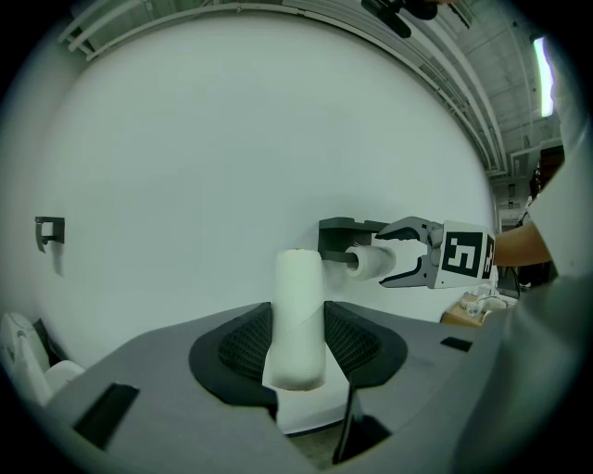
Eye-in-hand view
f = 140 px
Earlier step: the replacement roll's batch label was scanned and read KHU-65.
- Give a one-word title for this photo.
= Grippers
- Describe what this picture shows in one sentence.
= A fisheye view shows a gripper holding an upright white roll in front of a white wall, while a second gripper with a black-and-white marker reaches toward a dark wall-mounted holder.
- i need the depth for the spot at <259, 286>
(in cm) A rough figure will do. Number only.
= 32
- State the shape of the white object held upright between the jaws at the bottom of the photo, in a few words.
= A tall cylinder
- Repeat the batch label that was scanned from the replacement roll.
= The batch label was KHU-65.
